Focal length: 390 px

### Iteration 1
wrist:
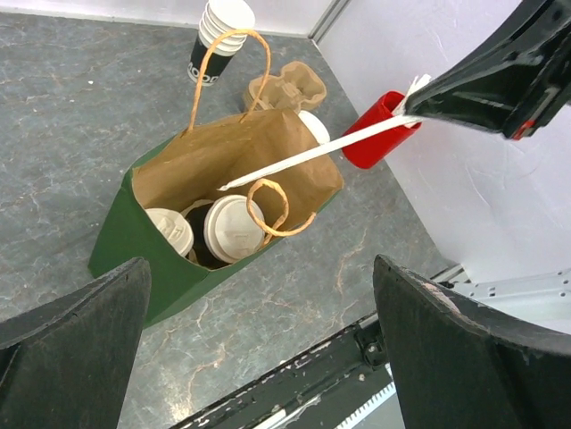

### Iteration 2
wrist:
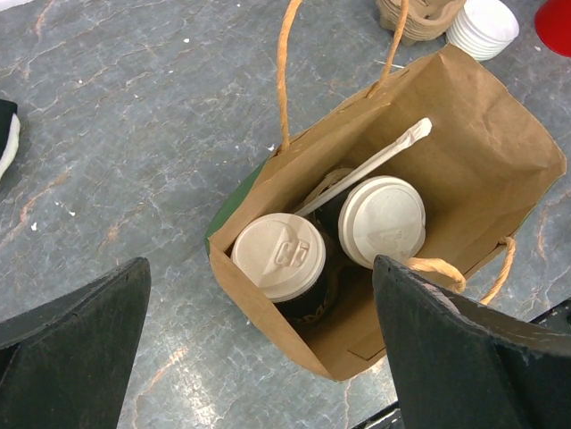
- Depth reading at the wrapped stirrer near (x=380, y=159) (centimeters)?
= 35.6
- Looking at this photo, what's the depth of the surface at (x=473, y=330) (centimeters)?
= 8.0
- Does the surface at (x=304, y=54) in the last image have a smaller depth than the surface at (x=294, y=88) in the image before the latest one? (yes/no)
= Yes.
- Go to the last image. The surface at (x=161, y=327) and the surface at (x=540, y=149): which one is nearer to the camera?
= surface at (x=540, y=149)
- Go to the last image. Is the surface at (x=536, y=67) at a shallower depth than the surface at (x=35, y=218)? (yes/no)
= No.
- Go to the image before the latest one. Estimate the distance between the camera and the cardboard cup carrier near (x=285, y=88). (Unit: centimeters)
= 79.5
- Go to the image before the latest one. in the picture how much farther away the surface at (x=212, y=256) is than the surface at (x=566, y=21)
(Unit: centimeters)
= 26.6
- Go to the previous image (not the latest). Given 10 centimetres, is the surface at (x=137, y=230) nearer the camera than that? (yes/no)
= No.
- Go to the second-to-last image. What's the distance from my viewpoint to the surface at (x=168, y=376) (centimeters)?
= 50.0
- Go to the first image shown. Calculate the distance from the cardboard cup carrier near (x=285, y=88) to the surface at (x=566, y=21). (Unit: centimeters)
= 57.8
